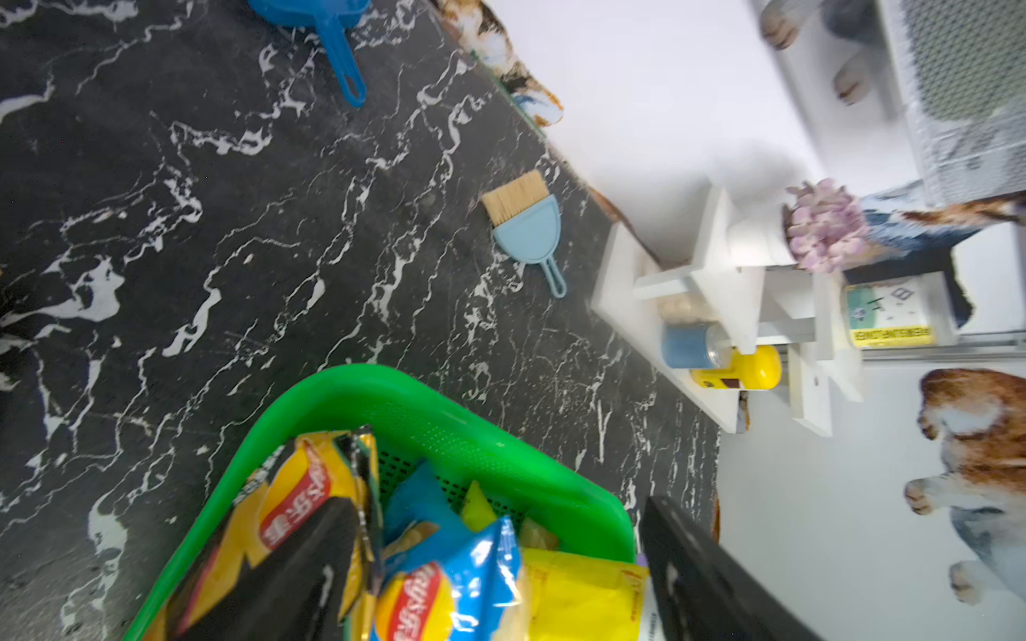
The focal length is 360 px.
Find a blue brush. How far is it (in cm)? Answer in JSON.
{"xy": [521, 205], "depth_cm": 45.7}
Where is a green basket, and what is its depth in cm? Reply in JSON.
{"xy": [347, 397], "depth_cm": 23.6}
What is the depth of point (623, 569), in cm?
25.9
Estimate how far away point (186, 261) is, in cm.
26.1
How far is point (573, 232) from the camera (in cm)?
52.4
